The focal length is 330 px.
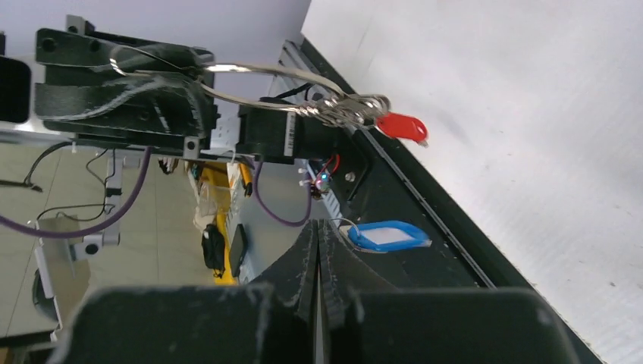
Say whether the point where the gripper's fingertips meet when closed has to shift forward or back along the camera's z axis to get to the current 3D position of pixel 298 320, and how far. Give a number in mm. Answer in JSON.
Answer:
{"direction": "back", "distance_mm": 104}

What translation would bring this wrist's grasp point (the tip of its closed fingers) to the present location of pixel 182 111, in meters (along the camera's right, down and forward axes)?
(-0.084, -0.063, 0.050)

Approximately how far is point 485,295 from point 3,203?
324.4cm

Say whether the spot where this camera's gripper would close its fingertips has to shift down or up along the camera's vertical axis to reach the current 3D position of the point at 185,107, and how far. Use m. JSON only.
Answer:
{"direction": "up", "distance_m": 0.064}

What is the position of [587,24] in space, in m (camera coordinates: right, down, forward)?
(0.183, -0.111, 0.223)

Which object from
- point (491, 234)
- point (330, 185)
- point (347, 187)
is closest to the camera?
point (491, 234)

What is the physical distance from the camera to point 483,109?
286 mm

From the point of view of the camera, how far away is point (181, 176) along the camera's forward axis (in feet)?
10.523

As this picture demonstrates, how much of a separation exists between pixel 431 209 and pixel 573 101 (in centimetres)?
15.1

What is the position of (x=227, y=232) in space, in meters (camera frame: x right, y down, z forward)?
(-0.282, 0.140, 0.979)

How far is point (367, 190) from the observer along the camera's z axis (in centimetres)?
41.9

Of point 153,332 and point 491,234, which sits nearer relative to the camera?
point 153,332

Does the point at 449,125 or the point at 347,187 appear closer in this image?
the point at 449,125

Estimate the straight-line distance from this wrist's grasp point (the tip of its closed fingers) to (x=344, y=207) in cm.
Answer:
30.8

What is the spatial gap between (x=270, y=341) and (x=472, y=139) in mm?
300

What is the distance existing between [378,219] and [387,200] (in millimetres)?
25

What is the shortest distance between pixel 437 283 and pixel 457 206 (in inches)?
3.10

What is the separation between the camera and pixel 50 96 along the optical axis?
0.196 m

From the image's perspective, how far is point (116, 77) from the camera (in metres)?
0.177

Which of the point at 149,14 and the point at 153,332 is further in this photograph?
the point at 149,14

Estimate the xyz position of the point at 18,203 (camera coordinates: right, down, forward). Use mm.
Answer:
(-2204, 131, 2361)

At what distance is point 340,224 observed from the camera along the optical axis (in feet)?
1.517

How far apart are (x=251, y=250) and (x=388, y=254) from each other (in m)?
0.476

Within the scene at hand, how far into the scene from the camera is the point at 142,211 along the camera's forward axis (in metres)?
2.824

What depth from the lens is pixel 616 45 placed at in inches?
8.24

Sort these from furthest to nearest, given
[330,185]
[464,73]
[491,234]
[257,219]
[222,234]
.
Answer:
1. [222,234]
2. [257,219]
3. [330,185]
4. [464,73]
5. [491,234]

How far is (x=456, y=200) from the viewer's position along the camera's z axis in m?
0.304
